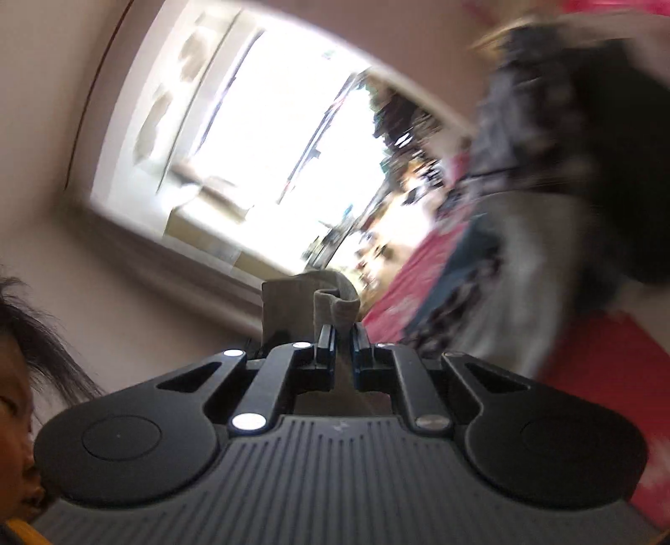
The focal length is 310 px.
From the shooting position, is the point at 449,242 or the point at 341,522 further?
the point at 449,242

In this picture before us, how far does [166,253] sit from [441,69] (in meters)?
2.15

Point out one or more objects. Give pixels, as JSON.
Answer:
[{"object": "bright window", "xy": [268, 138]}]

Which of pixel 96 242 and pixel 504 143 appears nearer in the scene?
pixel 504 143

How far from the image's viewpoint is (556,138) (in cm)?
24.5

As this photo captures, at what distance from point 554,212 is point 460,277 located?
0.37m

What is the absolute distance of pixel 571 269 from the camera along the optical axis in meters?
0.27

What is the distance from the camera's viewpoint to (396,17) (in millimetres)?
1263

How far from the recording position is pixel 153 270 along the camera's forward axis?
2.05 metres

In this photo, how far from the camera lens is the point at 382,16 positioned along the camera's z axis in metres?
1.28

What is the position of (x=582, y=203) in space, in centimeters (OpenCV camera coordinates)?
(24.0, -6.5, 23.8)

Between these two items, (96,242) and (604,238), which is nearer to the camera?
(604,238)

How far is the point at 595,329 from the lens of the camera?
271mm

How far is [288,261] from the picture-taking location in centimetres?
284.6

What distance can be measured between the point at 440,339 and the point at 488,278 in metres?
0.15

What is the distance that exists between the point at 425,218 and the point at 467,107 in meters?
1.13

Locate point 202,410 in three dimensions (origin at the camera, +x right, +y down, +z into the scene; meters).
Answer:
(-0.031, 0.031, 0.059)

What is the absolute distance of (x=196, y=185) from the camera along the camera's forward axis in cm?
298.5
